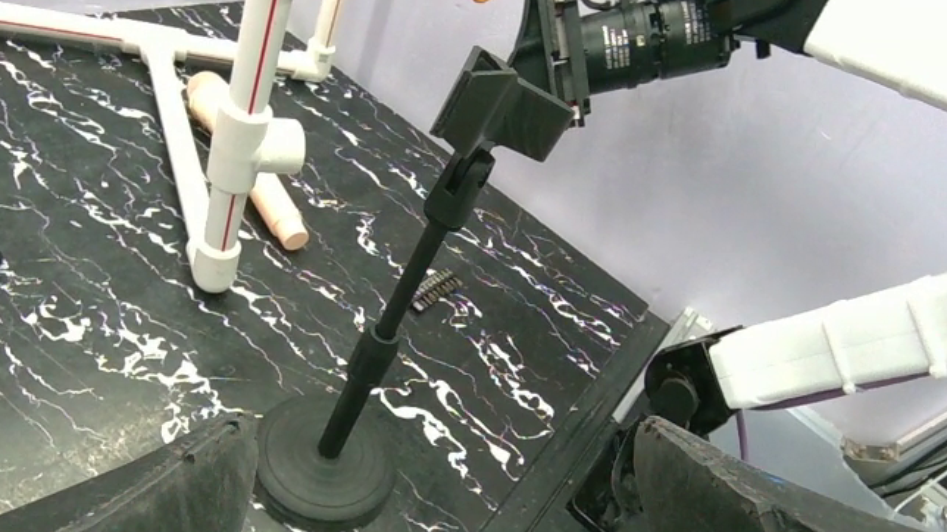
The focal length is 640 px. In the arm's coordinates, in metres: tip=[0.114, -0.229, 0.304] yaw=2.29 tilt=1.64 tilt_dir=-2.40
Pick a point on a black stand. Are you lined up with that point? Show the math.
Black stand: at (324, 466)
Where the gripper would land if it went straight down: below the image
Offset right in the image ≈ 0.018 m
Offset up in the image ≈ 0.161 m
Image right, in the arm's axes = (cos(yaw), sin(yaw)) = (cos(2.29), sin(2.29)) = (-0.659, 0.752)
Image up, in the arm's axes = (-sin(yaw), cos(yaw)) = (-0.752, -0.659)
Move = offset right * image right + offset up * image up = 0.018 * (-0.659, 0.752) + 0.161 * (-0.752, -0.659) = (-0.133, -0.093) m
Target = tip + move = (0.114, -0.229) + (-0.133, -0.093) = (-0.019, -0.322) m
Distance to move = sqrt((-0.133)^2 + (-0.093)^2) = 0.162 m
Lined up (within 0.02 m)? 0.162 >= 0.02, so no
